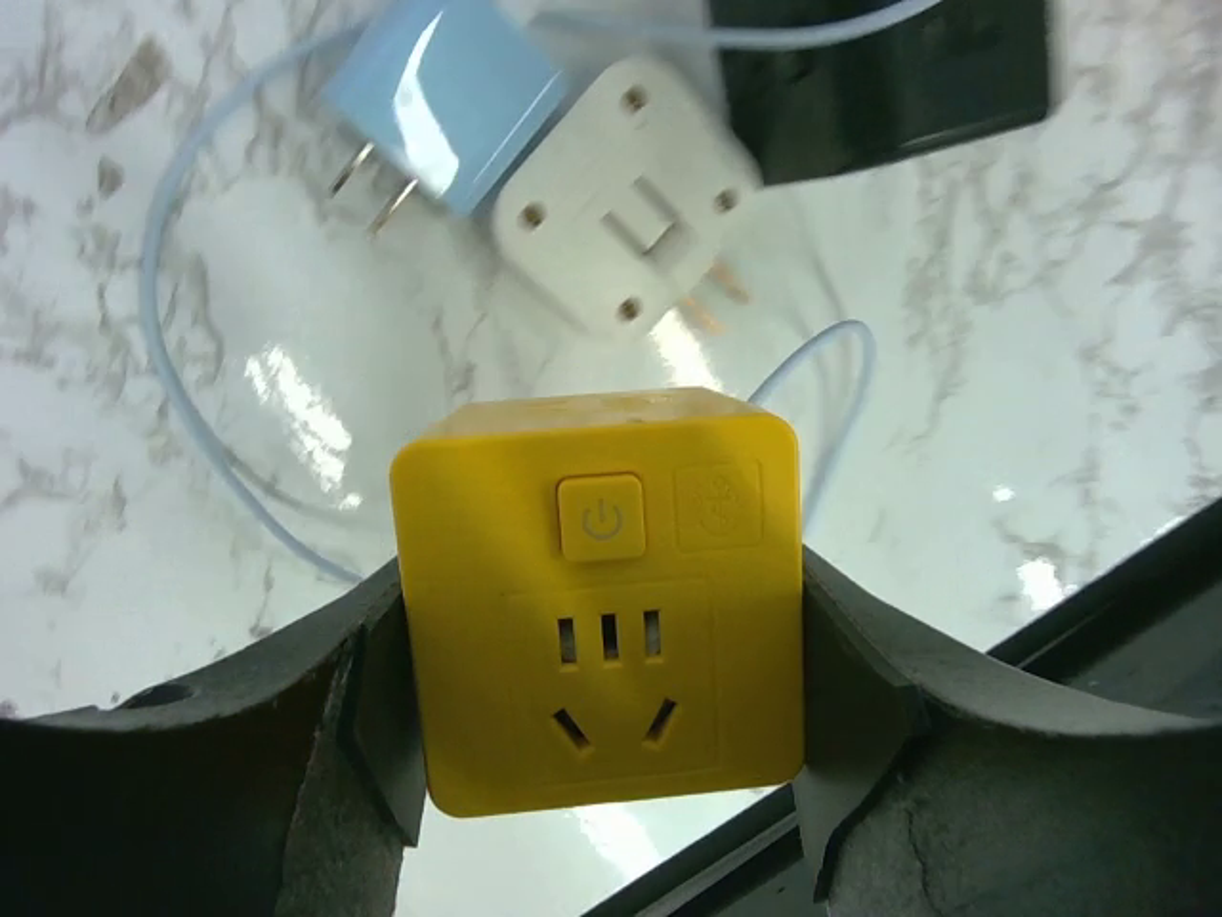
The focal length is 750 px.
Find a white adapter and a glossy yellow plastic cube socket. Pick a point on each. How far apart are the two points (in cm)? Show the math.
White adapter: pixel (613, 214), depth ~ 19.8 cm
Glossy yellow plastic cube socket: pixel (600, 545), depth ~ 10.6 cm
Gap across the image ~ 7.7 cm
Depth gap = 19.8 - 10.6 = 9.2 cm
Distance = sqrt(gap across the image**2 + depth gap**2) = sqrt(7.7**2 + 9.2**2) = 12.0 cm
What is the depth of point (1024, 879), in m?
0.061
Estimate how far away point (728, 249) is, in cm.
22.6
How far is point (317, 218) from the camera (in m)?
0.196
